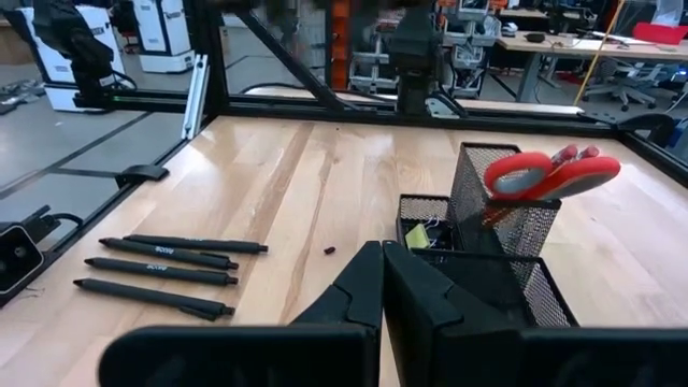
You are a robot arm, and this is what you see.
Of pixel 169,282 and pixel 33,105, the more distant from the viewpoint is pixel 33,105.
Looking at the organizer at 505,242 and pixel 285,52, the one further back is pixel 285,52.
Pixel 424,144 is at a depth of 561 mm.
